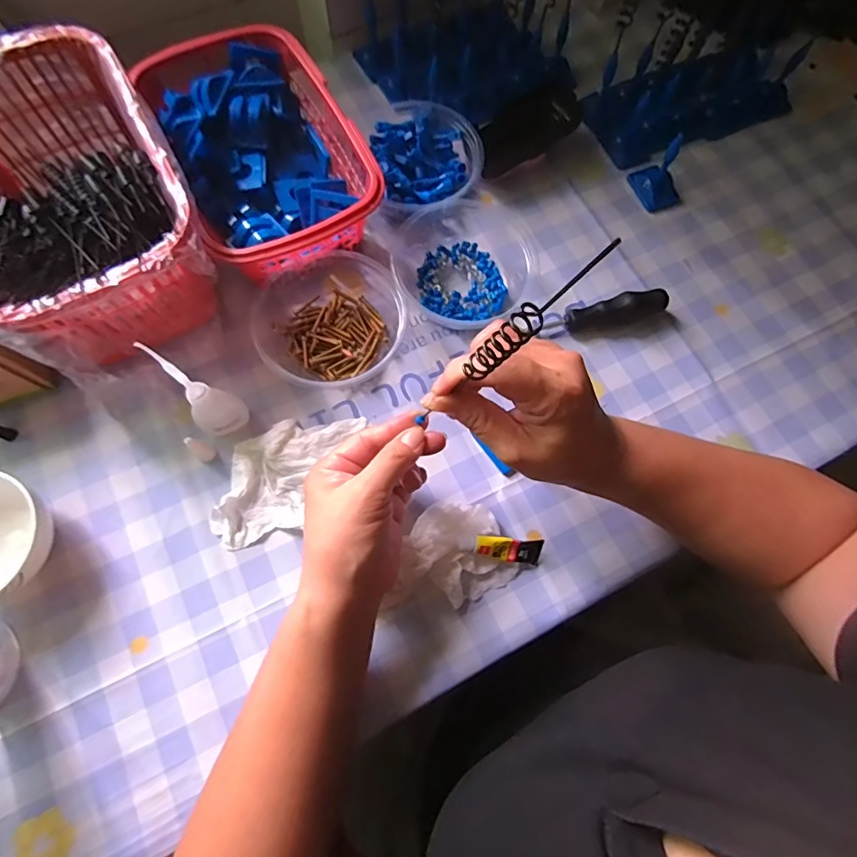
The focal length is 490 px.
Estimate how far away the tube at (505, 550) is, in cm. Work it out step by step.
Endpoints: (475, 547), (541, 553)
Physical size ≈ 4.8 cm
Size in pixels = √((541 - 475)² + (553 - 547)²) = 66 px
Depth = focal length · physical size / size in pixels = 490 · 4.8 / 66 = 35.6 cm
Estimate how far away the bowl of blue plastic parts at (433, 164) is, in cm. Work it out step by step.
Endpoints: (370, 148), (483, 149)
Physical size ≈ 10.4 cm
Size in pixels = √((483 - 370)² + (149 - 148)²) = 113 px
Depth = focal length · physical size / size in pixels = 490 · 10.4 / 113 = 45.1 cm
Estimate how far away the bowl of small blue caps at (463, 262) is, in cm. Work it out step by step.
Endpoints: (390, 263), (532, 263)
Physical size ≈ 12.3 cm
Size in pixels = 532 - 390 = 142 px
Depth = focal length · physical size / size in pixels = 490 · 12.3 / 142 = 42.4 cm
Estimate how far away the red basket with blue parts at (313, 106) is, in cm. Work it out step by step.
Endpoints: (212, 33), (314, 260)
Physical size ≈ 21.1 cm
Size in pixels = √((314 - 212)² + (260 - 33)²) = 249 px
Depth = focal length · physical size / size in pixels = 490 · 21.1 / 249 = 41.5 cm
